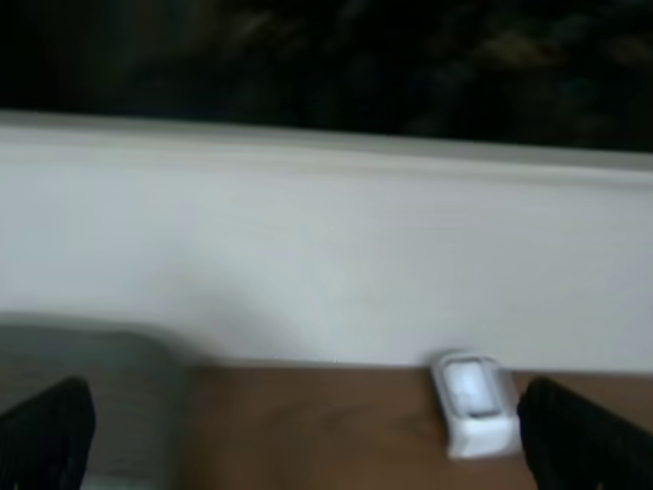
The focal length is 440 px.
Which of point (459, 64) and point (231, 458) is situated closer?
point (459, 64)

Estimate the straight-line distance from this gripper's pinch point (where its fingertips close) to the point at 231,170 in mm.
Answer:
451

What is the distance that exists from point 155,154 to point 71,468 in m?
0.466

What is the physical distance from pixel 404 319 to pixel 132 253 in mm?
402

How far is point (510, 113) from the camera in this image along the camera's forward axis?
1.791 ft

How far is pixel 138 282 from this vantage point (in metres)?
0.608

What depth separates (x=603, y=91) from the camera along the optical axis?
21.30 inches

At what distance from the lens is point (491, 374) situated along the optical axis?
2.135ft

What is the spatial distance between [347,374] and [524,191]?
38.8 centimetres

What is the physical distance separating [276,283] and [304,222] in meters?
0.109

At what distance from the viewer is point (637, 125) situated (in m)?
0.564

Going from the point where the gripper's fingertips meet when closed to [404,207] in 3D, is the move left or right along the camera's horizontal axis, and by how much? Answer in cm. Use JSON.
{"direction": "right", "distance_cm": 10.2}

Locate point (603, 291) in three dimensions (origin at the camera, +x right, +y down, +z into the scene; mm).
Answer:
(401, 68, 659)

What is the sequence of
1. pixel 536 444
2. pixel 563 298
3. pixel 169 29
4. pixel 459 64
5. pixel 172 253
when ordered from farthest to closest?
pixel 563 298 → pixel 172 253 → pixel 459 64 → pixel 169 29 → pixel 536 444

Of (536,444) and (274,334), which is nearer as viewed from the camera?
(536,444)

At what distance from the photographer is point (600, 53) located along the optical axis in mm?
518

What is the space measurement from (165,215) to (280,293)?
7.60 inches

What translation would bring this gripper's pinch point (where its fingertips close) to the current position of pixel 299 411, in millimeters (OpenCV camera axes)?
(-34, 217, 566)

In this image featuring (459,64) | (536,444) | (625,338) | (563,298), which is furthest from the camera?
(625,338)

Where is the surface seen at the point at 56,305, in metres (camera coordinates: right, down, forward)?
(-0.398, 0.089, 0.625)

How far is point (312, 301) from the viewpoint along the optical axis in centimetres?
64.4

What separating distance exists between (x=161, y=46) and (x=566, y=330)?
27.46 inches

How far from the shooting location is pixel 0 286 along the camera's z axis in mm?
599

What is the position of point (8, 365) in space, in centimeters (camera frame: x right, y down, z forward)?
(-30.0, 11.4, 39.6)

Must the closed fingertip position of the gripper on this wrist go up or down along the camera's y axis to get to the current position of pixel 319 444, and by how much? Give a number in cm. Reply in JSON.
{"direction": "down", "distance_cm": 24.9}

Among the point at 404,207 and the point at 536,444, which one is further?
the point at 404,207

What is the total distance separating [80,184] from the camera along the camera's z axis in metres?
0.515
